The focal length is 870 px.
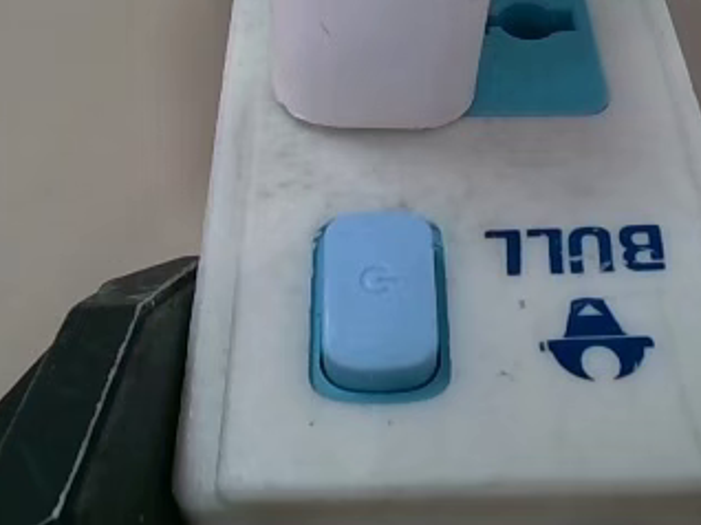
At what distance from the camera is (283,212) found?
9.0cm

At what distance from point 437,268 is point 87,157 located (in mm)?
71

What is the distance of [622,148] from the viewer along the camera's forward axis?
0.094m

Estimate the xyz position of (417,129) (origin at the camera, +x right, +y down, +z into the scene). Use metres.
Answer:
(0.007, -0.015, 0.095)

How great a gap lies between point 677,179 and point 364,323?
0.039 m

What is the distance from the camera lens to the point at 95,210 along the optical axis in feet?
0.422

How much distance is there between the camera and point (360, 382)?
0.077 meters

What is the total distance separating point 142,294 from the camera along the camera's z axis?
8.2 cm

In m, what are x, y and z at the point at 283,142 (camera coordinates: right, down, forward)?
(-0.007, -0.013, 0.095)

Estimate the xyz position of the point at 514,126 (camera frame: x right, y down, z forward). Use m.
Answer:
(0.018, -0.015, 0.096)

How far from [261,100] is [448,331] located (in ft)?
0.119

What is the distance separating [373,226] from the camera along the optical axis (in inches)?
3.32

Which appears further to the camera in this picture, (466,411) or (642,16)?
(642,16)

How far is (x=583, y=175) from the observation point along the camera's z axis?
3.61 inches

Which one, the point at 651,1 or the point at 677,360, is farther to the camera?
the point at 651,1

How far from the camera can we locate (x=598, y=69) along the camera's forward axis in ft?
0.329

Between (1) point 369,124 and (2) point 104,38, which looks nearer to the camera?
(1) point 369,124

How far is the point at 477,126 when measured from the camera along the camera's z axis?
3.76 inches

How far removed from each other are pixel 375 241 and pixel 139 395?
26mm

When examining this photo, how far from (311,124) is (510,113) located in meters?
0.022

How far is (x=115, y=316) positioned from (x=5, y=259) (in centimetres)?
5.3
